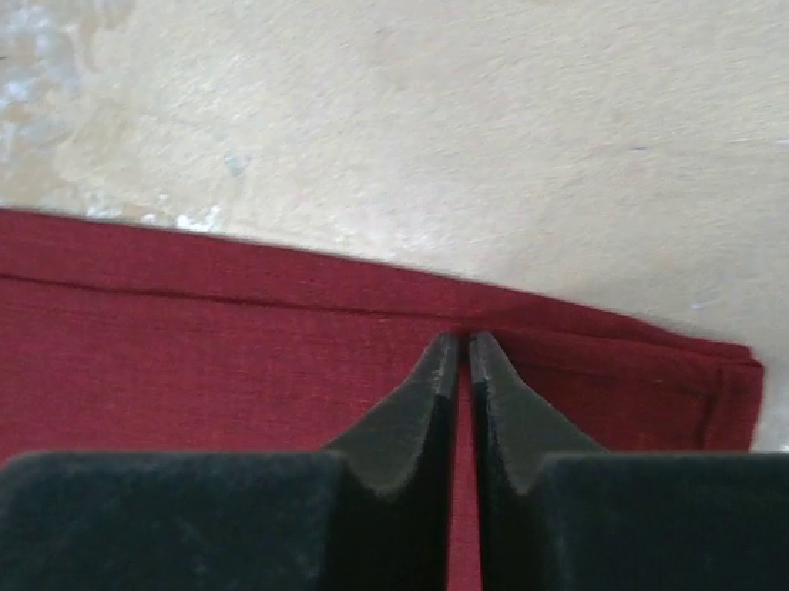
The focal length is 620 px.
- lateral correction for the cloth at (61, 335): left: 121 mm
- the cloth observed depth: 184 mm
